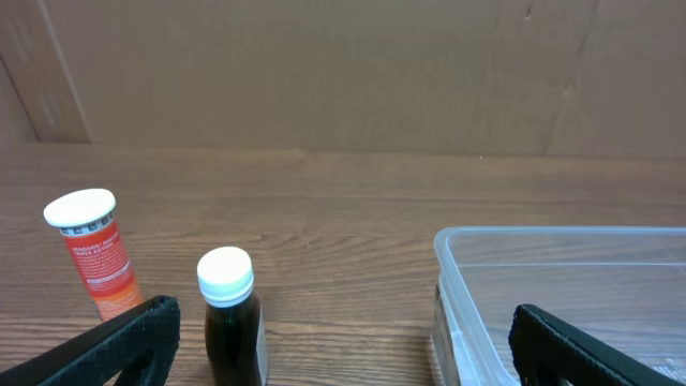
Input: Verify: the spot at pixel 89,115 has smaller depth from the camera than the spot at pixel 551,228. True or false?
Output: False
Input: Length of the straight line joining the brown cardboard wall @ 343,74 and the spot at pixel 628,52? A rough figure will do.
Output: 0.45 m
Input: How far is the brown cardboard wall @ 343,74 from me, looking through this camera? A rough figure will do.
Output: 0.56 m
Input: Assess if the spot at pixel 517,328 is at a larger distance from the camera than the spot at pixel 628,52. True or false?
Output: False
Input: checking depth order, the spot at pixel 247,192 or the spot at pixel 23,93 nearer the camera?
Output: The spot at pixel 247,192
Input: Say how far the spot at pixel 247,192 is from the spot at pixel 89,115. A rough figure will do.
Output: 0.34 m
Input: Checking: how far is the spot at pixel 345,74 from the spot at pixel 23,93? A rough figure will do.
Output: 0.53 m
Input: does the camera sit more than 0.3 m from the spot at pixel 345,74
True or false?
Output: True
